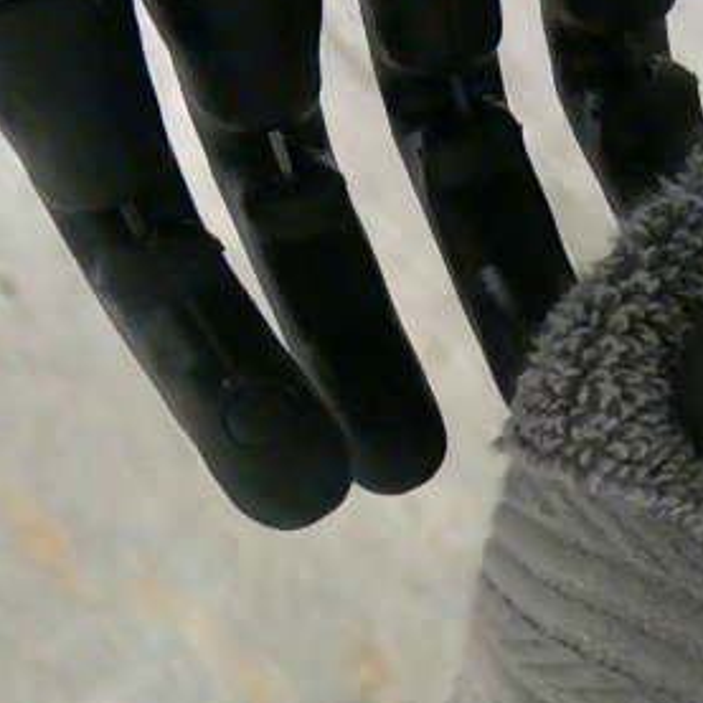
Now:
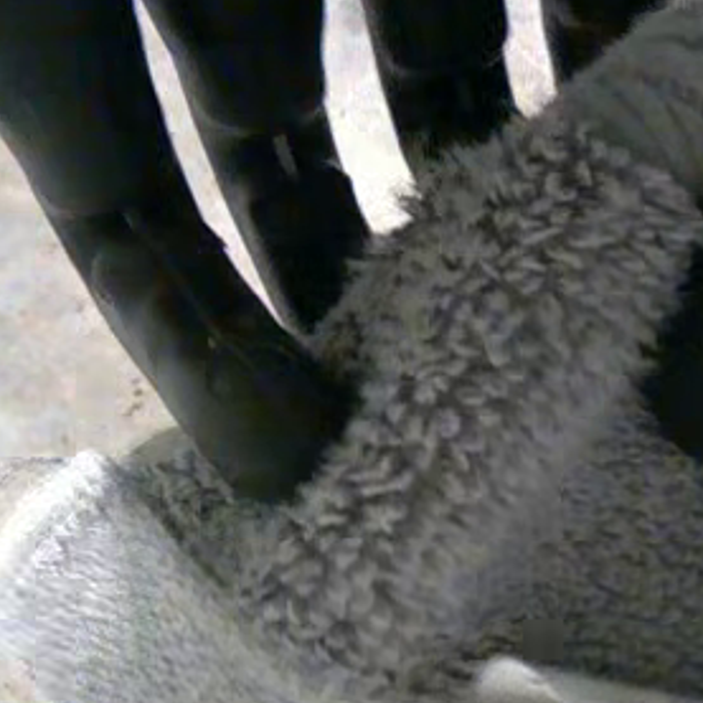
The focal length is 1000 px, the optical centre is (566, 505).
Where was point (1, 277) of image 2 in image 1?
out of view
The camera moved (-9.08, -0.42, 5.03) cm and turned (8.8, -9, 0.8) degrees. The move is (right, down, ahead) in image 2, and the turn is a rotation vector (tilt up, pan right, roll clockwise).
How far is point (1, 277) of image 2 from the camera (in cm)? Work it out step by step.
Same point in image 1: out of view, so can't triangulate
Depth ≈ 70.3 cm
